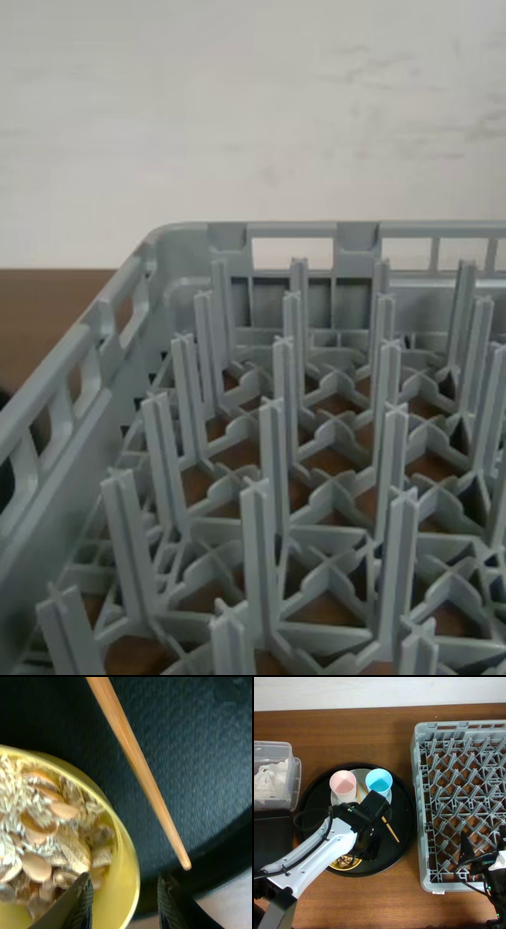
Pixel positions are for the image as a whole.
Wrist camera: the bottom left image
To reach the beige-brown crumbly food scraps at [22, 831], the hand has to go left.
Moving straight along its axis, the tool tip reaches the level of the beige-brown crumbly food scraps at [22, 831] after 1 inch.
